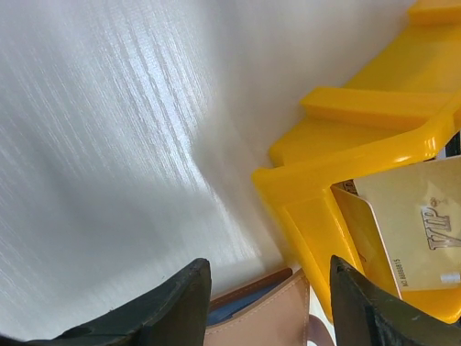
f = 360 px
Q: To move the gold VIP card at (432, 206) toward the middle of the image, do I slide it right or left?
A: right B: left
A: B
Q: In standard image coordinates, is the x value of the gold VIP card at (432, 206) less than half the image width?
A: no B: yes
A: A
